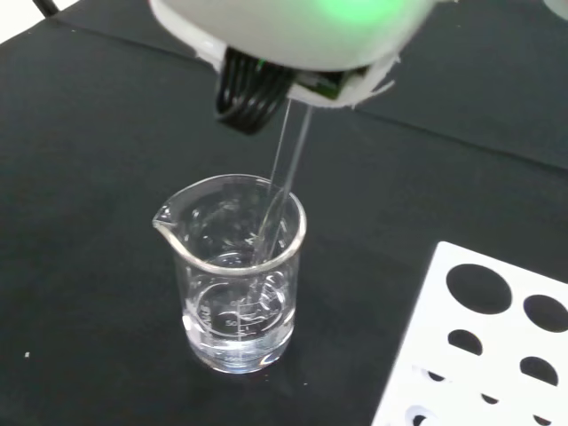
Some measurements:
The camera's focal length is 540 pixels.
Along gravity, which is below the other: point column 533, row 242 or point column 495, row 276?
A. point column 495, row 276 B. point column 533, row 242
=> B
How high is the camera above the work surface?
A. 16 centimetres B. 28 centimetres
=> B
